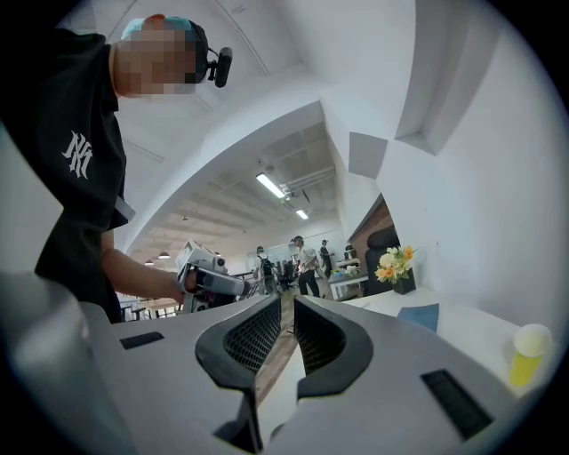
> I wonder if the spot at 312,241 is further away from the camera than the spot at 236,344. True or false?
true
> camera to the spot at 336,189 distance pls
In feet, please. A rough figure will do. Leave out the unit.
12
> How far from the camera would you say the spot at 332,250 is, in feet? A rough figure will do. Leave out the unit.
14
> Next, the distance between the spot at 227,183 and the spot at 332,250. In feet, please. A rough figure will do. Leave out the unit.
12
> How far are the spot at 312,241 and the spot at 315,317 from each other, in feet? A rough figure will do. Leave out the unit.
15
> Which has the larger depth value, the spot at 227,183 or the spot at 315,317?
spot at 227,183
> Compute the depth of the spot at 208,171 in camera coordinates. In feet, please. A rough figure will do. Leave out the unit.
4
